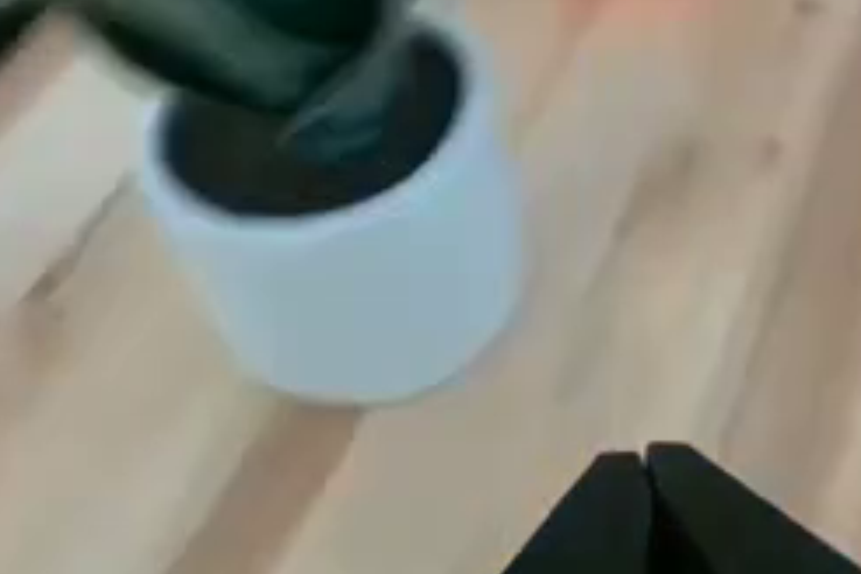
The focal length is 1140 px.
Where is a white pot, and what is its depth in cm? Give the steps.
Pixel: (362, 292)
Edge pixels: (191, 274), (511, 185)
Size in pixels = sqrt((511 - 191)**2 + (274 - 185)**2) = 332 px
True size ~ 8.8 cm
Depth = focal length * true size / size in pixels = 1140 * 8.8 / 332 = 30.2 cm
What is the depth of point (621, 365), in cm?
32.4
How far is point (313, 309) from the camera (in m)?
0.291
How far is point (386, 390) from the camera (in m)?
0.320
